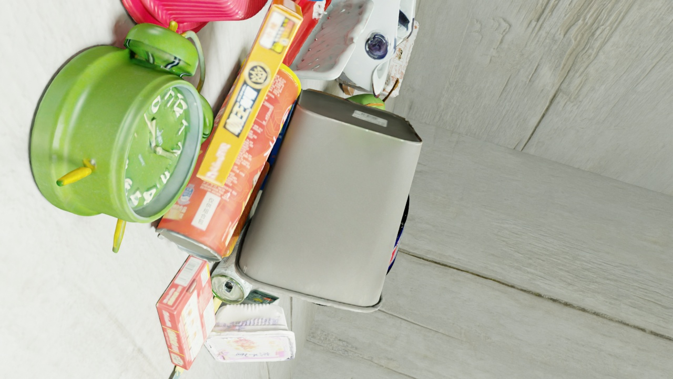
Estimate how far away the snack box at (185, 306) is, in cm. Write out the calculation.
Edges: (193, 256), (185, 369)
Actual size across the view ~ 14.0 cm
Size in pixels = sqrt((193 - 185)**2 + (369 - 256)**2) = 113 px
Focal length ~ 480 px
Distance = focal length * actual size / size in pixels = 480 * 14.0 / 113 = 59.5 cm
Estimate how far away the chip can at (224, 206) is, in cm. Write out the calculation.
Edges: (282, 64), (188, 253)
Actual size across the view ~ 22.0 cm
Size in pixels = sqrt((282 - 188)**2 + (253 - 64)**2) = 211 px
Distance = focal length * actual size / size in pixels = 480 * 22.0 / 211 = 50.0 cm
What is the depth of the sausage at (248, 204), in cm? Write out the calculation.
Edges: (268, 162), (226, 256)
Actual size across the view ~ 14.5 cm
Size in pixels = sqrt((268 - 226)**2 + (256 - 162)**2) = 103 px
Distance = focal length * actual size / size in pixels = 480 * 14.5 / 103 = 67.6 cm
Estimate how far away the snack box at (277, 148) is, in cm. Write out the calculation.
Edges: (295, 100), (260, 189)
Actual size across the view ~ 15.0 cm
Size in pixels = sqrt((295 - 260)**2 + (189 - 100)**2) = 96 px
Distance = focal length * actual size / size in pixels = 480 * 15.0 / 96 = 75.0 cm
